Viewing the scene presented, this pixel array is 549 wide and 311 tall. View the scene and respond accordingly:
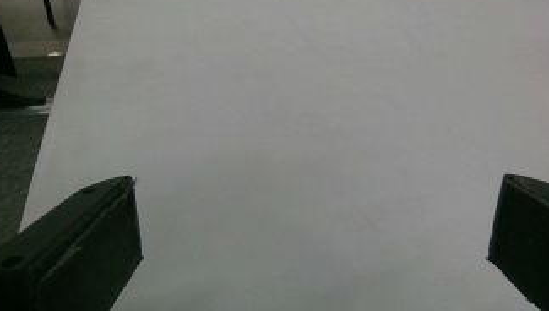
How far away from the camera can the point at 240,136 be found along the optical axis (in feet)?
0.603

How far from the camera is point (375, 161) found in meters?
0.181

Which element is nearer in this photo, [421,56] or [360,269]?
[360,269]

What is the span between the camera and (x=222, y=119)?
0.630ft

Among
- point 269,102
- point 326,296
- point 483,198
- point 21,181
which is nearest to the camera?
point 326,296

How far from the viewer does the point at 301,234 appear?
146 millimetres

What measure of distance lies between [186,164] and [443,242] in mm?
115

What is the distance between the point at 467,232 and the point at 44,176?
18.0 centimetres

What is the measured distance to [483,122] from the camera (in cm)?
21.3

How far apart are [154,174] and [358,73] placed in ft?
0.476

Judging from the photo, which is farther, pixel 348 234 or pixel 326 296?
pixel 348 234

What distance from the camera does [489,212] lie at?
0.539ft

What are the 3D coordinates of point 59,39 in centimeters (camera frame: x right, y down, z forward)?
(-83.2, -44.9, 143.6)

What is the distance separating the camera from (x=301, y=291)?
129 mm

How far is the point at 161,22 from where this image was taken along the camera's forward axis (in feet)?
0.849

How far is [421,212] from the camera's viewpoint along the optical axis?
16.0cm

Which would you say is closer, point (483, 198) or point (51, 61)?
point (483, 198)

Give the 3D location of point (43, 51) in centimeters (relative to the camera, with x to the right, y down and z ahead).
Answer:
(-85.8, -38.5, 137.2)

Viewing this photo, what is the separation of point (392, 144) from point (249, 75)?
0.094 m

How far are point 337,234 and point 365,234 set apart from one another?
12 mm

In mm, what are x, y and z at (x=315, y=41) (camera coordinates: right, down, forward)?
(29, -81, 261)

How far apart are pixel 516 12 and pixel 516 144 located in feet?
0.705

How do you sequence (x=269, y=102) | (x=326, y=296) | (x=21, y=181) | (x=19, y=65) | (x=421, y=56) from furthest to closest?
(x=19, y=65) > (x=21, y=181) > (x=421, y=56) > (x=269, y=102) > (x=326, y=296)
